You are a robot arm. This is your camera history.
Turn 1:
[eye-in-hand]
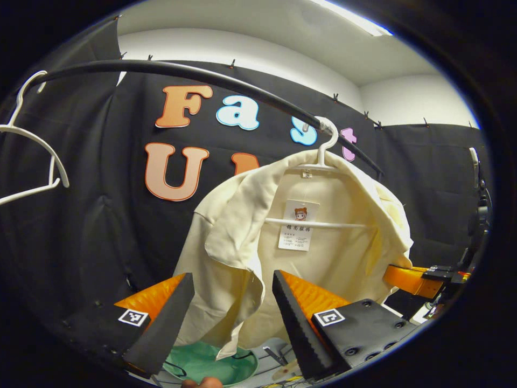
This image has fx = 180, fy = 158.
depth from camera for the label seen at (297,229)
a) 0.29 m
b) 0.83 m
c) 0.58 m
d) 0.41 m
a
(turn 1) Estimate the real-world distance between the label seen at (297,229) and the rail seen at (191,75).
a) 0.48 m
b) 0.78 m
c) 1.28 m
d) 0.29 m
d
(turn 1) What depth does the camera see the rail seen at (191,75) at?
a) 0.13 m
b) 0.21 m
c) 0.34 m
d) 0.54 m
a
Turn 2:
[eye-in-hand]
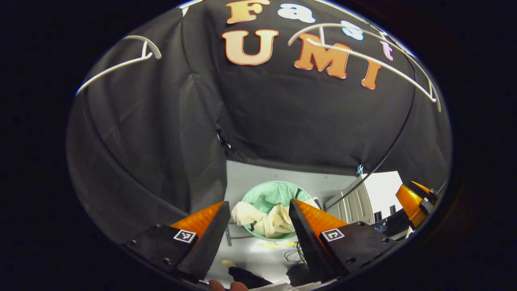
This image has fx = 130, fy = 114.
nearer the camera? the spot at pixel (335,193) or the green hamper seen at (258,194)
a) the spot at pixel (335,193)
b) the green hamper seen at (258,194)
b
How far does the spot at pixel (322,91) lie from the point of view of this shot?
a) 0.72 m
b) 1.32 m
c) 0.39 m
a
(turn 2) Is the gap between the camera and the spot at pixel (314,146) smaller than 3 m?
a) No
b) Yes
b
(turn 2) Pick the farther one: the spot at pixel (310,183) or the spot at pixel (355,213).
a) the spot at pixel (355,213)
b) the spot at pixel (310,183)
b
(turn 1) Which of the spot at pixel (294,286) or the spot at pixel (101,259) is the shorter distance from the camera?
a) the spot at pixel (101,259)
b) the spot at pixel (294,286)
b
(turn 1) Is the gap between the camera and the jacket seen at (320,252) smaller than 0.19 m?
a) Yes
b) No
b
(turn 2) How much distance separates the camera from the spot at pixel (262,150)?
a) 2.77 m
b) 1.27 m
b
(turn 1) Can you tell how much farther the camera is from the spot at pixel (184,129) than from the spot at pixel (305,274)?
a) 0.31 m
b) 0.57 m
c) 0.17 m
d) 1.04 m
b
